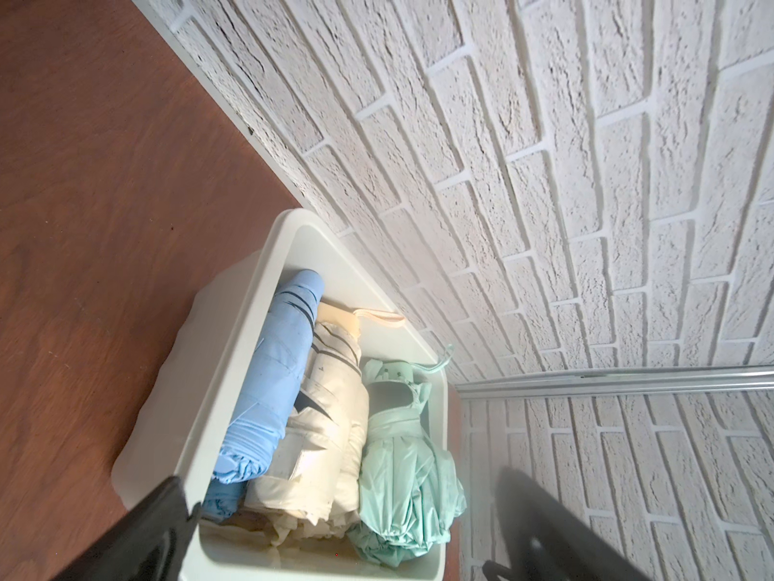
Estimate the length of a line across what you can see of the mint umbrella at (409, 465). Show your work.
Actual size ≈ 8.9 cm
Edges: (362, 460), (455, 470)
Apparent size = sqrt((455 - 362)^2 + (470 - 460)^2) = 94 px
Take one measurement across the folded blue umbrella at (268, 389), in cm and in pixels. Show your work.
Actual size ≈ 15.7 cm
Edges: (238, 482), (309, 269)
Apparent size = sqrt((309 - 238)^2 + (482 - 269)^2) = 225 px
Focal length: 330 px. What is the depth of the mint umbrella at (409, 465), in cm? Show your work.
Distance from the camera = focal length * actual size / apparent size = 330 * 8.9 / 94 = 31.2 cm
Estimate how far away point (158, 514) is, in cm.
7.9
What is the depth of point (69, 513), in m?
0.215
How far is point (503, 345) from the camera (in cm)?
74.5
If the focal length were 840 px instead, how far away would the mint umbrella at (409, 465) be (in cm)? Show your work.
Distance from the camera = focal length * actual size / apparent size = 840 * 8.9 / 94 = 79.5 cm
